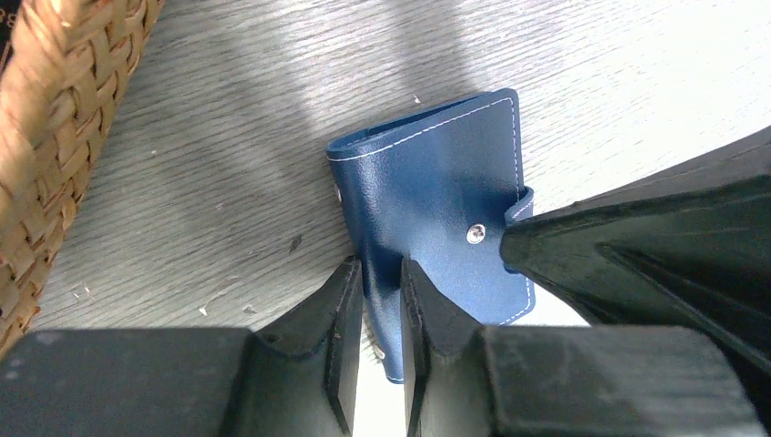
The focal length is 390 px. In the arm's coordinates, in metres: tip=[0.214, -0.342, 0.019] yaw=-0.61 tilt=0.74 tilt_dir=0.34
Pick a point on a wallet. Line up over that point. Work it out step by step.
Wallet: pixel (426, 168)
Spot straight below the gripper: (377, 267)
Error right in the image ≈ 0.012 m
Error up in the image ≈ 0.038 m
Image right, in the arm's axes = (cos(yaw), sin(yaw)) = (cos(-0.61), sin(-0.61)) = (0.820, -0.573)
Image up, in the arm's axes = (-sin(yaw), cos(yaw)) = (0.573, 0.820)
Move = error right · image right + error up · image up = 0.012 · (0.820, -0.573) + 0.038 · (0.573, 0.820) = (0.032, 0.024) m
Goal = tip + move = (0.214, -0.342) + (0.032, 0.024) = (0.246, -0.318) m
Distance to move = √(0.032² + 0.024²) = 0.040 m
Lined up before the move (within 0.02 m)? 0.040 ≥ 0.02, so no
